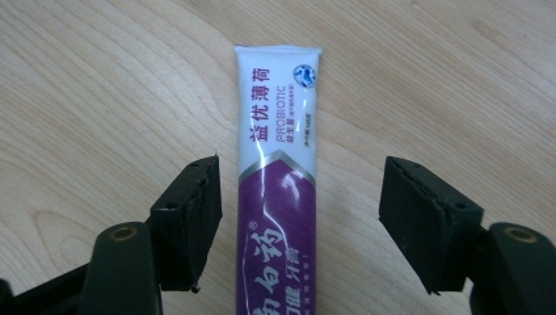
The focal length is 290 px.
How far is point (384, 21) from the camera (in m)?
0.16
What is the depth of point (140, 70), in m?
0.15
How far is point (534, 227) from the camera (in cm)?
14.0
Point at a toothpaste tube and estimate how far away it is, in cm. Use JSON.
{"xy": [278, 68], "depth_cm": 13.9}
